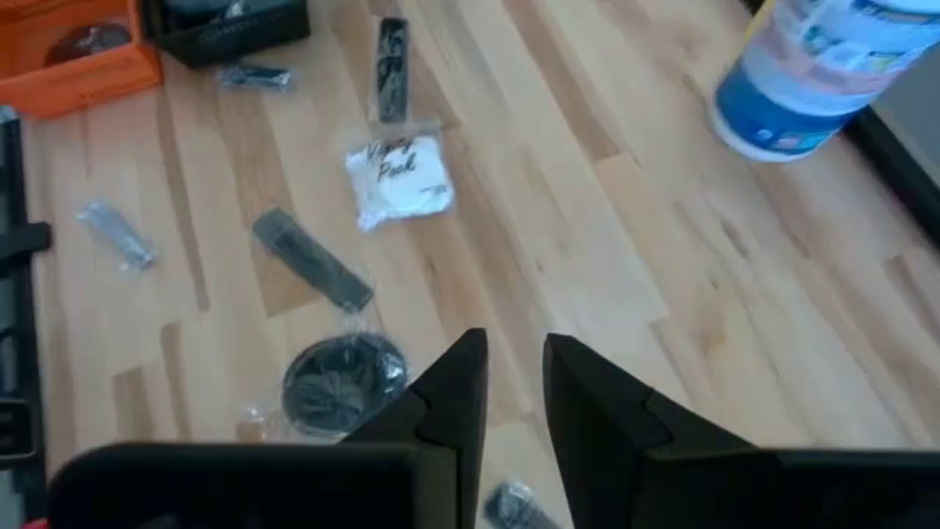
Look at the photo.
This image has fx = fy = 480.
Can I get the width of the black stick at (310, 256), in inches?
That'd be about 1.2 in.
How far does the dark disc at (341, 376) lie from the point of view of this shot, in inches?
It's about 14.5 in away.
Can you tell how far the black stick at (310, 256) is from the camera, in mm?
The black stick at (310, 256) sits about 410 mm away.
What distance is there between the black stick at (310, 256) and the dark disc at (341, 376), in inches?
Approximately 4.3 in.
